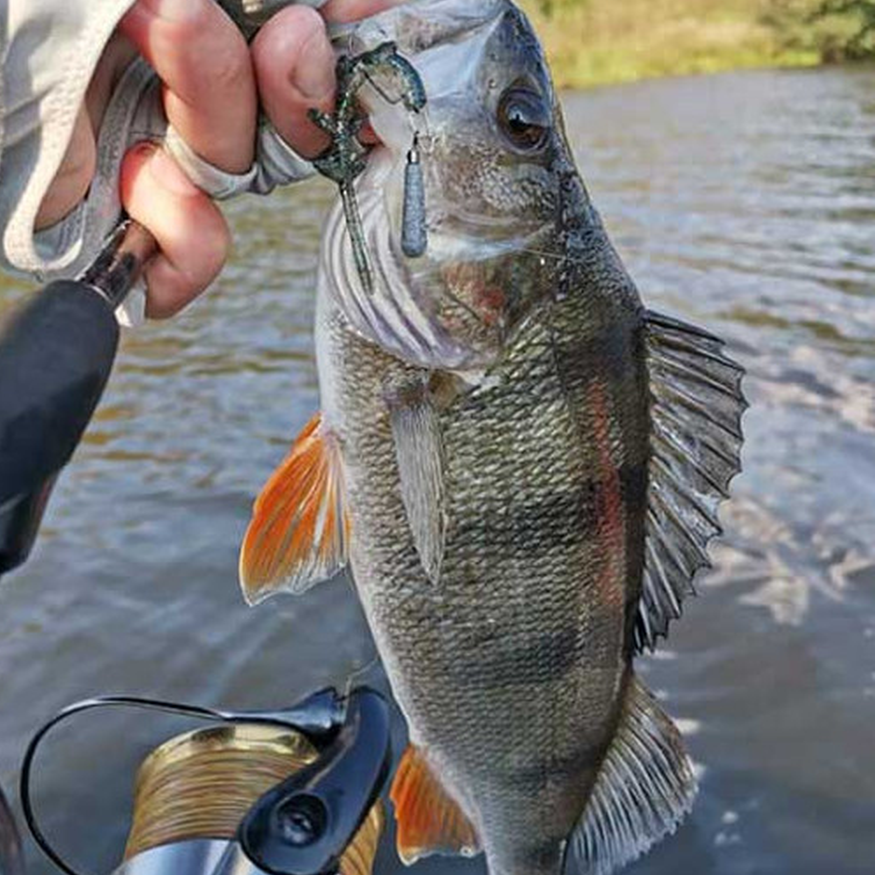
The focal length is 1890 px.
1. How long is the soft plastic lure in actual size?
a) 0.6 inches
b) 2.4 inches
c) 1.2 inches
d) 4.8 inches
b) 2.4 inches
